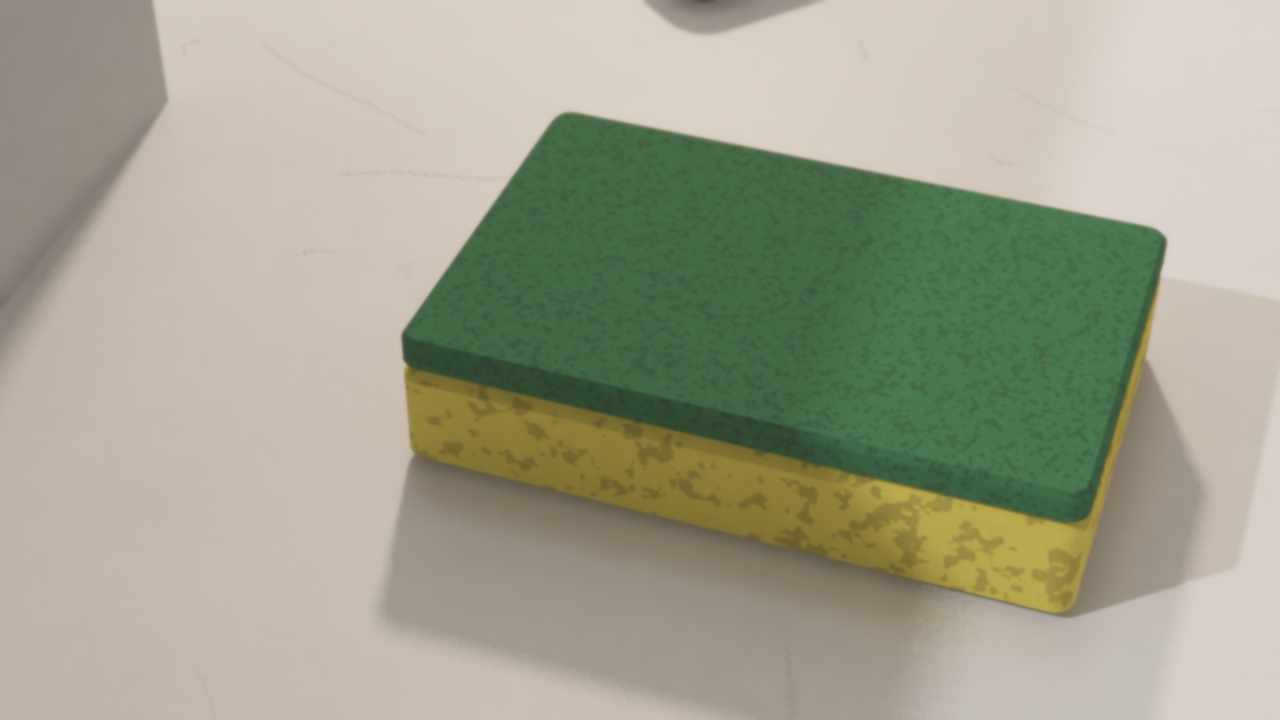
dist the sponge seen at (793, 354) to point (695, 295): 2 cm
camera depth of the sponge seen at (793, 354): 34 cm
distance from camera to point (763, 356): 34 cm
